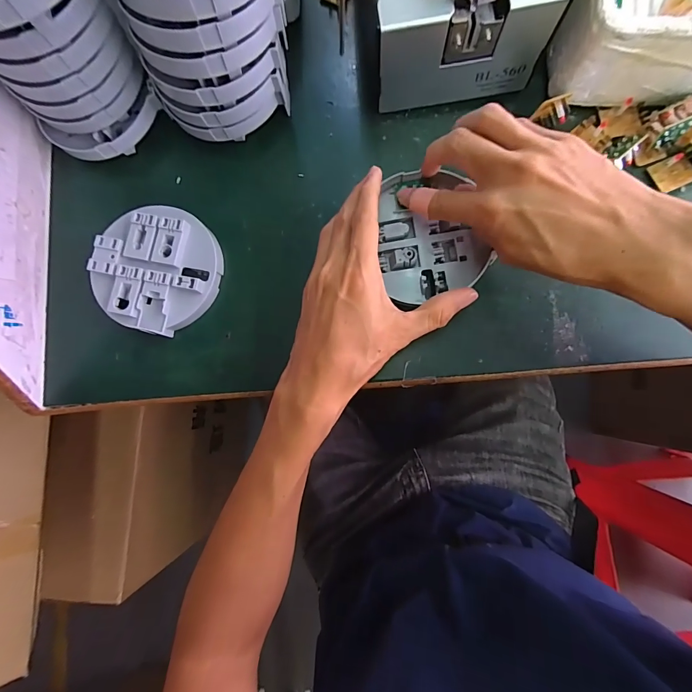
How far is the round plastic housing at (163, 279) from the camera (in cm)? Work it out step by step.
Edge pixels: (86, 269), (224, 269)
Real size ≈ 11.2 cm
Apparent size = 224 - 86 = 138 px
Focal length ≈ 360 px
Distance = focal length × real size / apparent size = 360 × 11.2 / 138 = 29.2 cm
